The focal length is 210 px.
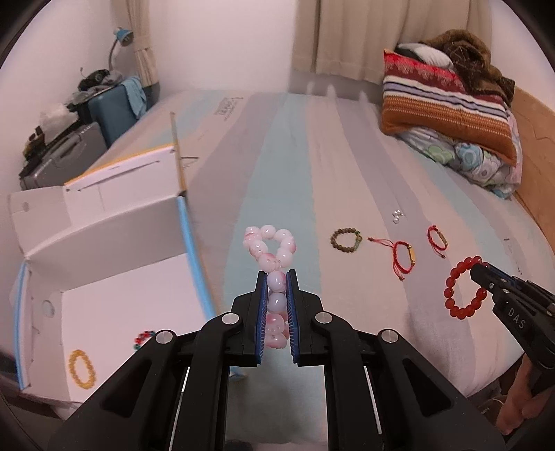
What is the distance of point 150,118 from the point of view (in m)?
0.78

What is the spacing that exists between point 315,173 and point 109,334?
1.807ft

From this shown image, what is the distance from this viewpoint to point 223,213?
40.3cm

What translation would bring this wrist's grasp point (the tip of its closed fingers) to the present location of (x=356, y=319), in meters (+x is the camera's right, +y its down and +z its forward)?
(0.115, 0.095, 0.138)

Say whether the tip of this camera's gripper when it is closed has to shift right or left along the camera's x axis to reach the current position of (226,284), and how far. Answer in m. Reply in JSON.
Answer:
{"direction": "left", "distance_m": 0.072}

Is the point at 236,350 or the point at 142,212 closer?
the point at 236,350

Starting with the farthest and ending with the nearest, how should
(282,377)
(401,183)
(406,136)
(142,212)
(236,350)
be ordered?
(406,136), (401,183), (142,212), (282,377), (236,350)

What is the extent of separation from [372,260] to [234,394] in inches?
11.60

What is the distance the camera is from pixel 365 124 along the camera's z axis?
804 millimetres

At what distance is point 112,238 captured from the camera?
0.24 m

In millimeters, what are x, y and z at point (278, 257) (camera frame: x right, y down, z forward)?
(2, 18, 129)

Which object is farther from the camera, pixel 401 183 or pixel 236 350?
pixel 401 183

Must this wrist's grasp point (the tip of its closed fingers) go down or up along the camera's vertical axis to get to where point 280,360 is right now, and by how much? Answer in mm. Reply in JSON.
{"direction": "down", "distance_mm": 132}

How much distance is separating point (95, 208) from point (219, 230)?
1.091ft

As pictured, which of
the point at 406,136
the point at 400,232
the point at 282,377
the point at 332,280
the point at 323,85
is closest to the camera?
the point at 282,377

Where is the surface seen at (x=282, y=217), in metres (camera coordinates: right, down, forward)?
(0.014, -0.021, 0.401)

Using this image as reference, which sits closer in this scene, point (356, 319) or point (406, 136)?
point (356, 319)

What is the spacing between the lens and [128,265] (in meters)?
0.29

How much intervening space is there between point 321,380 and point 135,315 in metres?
0.28

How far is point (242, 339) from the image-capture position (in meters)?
0.07

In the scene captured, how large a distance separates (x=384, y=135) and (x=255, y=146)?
1.862ft

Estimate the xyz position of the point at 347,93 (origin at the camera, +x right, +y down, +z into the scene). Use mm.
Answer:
(408, -762, 989)

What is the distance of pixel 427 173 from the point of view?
590 mm

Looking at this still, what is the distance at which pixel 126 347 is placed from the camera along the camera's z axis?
0.706 feet

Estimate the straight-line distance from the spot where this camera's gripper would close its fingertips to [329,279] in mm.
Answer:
204

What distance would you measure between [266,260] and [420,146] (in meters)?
0.91

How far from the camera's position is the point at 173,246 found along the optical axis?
31.0 centimetres
